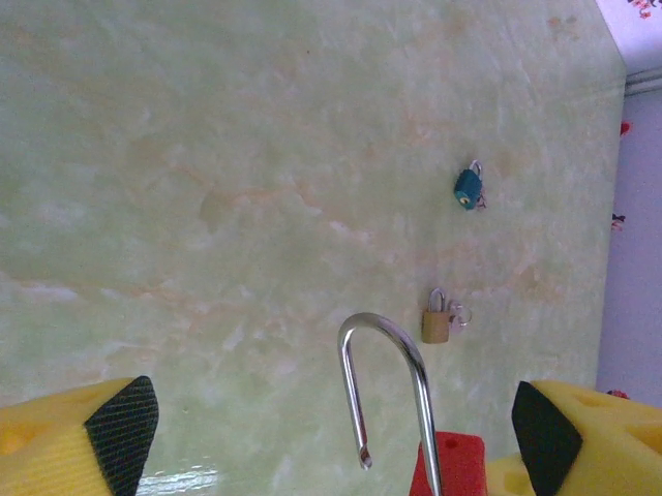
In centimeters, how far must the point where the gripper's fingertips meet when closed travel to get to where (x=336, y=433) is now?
18.3

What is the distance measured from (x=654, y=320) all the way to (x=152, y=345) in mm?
732

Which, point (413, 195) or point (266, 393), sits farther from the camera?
point (413, 195)

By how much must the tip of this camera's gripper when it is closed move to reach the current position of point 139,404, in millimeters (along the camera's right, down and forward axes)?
(-44, 5, -5)

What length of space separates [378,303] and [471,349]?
5.37 inches

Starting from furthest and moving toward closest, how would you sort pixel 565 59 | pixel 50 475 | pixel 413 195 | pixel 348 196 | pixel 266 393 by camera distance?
pixel 565 59
pixel 413 195
pixel 348 196
pixel 266 393
pixel 50 475

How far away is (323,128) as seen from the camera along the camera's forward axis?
244 mm

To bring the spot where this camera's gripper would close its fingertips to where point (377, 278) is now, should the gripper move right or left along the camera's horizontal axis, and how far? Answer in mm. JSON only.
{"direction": "right", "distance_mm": 30}

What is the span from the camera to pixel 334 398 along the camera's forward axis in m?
0.254

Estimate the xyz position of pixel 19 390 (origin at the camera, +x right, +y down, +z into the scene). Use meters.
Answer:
(-0.116, 0.053, 0.149)

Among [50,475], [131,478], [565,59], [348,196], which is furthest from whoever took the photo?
[565,59]

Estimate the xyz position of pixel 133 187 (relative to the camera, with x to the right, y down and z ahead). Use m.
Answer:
(-0.085, -0.026, 0.174)

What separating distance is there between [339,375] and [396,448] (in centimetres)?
8.9

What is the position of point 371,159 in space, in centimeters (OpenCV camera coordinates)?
(2.7, -5.9, 27.3)

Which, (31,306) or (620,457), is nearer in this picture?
(620,457)

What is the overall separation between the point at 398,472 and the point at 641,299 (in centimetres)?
56.6

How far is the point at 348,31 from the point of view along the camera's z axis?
25.6 centimetres

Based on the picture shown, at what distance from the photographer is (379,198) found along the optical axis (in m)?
0.278

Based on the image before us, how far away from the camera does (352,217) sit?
10.28 inches

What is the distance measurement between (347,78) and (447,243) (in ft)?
0.511

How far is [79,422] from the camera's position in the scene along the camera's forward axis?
7.0cm

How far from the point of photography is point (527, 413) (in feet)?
0.307

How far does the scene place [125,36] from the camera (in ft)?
0.560

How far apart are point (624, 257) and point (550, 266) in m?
0.292

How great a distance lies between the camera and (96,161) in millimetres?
164

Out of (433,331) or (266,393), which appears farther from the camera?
(433,331)

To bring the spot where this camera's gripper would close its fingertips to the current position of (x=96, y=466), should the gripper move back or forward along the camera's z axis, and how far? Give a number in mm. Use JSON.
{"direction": "back", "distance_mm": 20}
